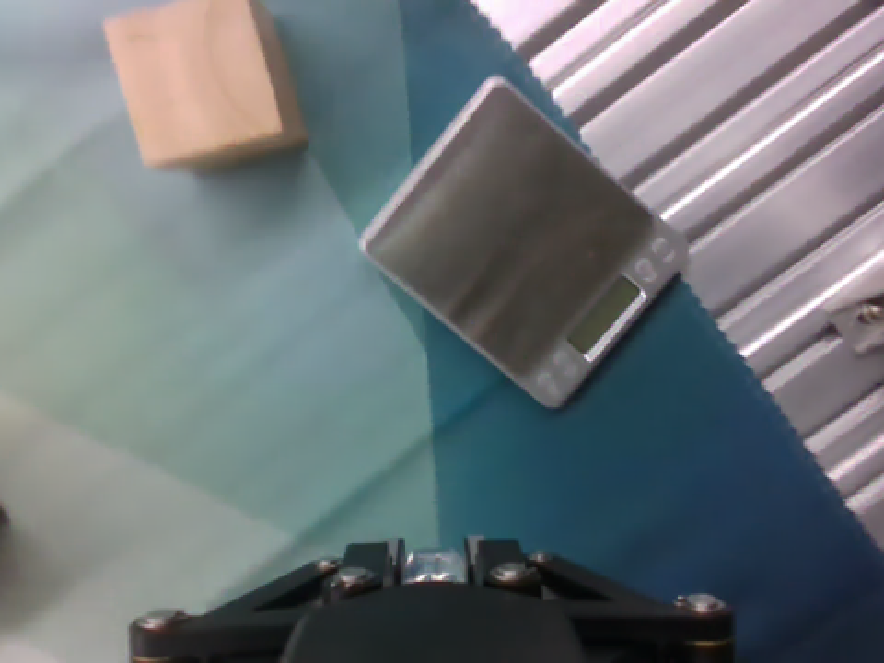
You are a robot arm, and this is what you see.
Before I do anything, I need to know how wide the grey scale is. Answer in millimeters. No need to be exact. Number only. 126
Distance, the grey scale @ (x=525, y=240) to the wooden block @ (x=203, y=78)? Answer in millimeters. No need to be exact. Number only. 157
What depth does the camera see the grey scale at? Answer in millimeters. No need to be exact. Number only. 391
